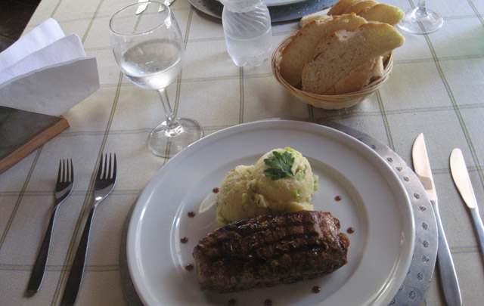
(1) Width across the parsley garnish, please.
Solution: 3.4 centimetres
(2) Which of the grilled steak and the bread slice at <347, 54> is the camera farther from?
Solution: the bread slice
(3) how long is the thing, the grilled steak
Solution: 14.3 centimetres
